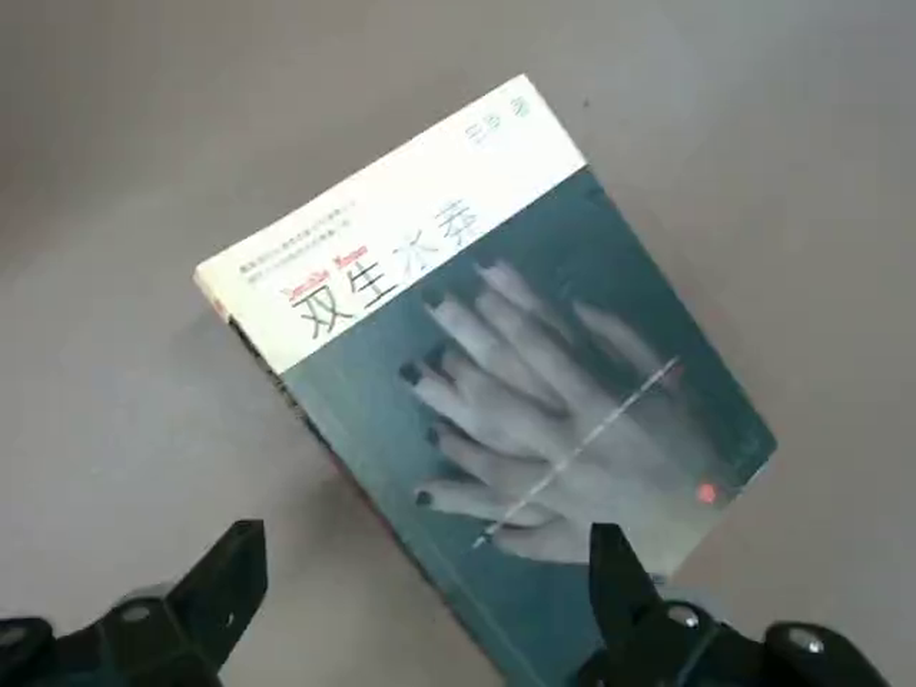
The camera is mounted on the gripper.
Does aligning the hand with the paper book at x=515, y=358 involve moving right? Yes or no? Yes
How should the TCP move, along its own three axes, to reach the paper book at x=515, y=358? 3.0 cm right; 3.8 cm up; 8.2 cm forward
